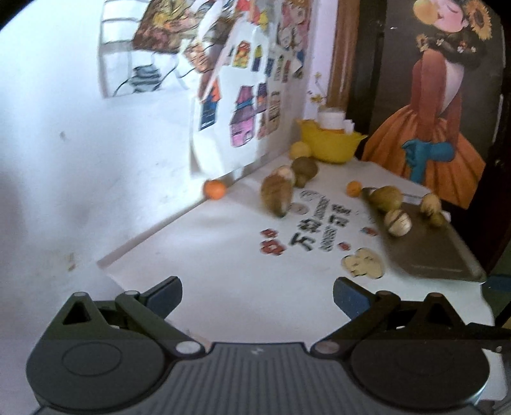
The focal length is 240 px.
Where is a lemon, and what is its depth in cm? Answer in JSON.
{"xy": [300, 149], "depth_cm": 62.1}
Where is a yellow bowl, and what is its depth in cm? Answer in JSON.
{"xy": [331, 146], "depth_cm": 61.7}
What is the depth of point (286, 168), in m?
0.447
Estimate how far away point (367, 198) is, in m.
0.468
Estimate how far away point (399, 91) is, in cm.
74.4
